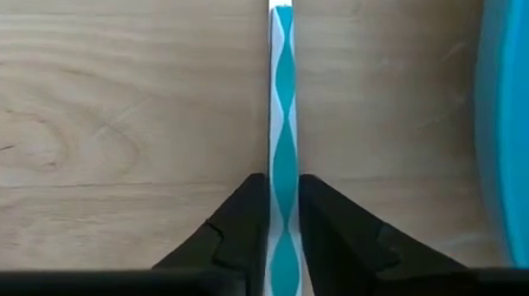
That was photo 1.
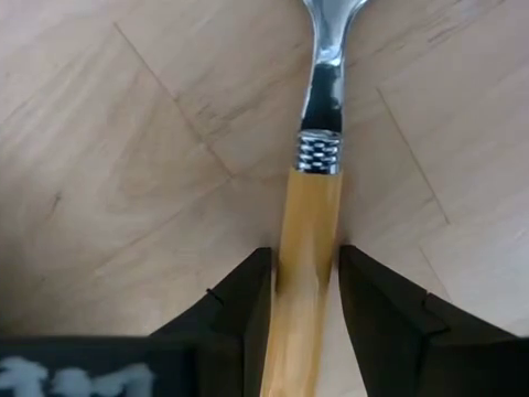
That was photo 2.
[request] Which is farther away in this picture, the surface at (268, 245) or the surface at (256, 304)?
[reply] the surface at (268, 245)
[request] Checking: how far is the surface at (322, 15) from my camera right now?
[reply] 0.078 metres
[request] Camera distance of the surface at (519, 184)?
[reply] 0.097 metres
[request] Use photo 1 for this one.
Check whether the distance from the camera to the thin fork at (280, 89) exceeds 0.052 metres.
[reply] yes
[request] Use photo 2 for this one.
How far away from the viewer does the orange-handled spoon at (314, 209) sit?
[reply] 0.093 metres
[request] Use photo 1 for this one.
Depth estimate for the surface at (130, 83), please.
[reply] 0.097 metres
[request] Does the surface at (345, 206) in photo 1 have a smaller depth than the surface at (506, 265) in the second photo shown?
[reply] yes
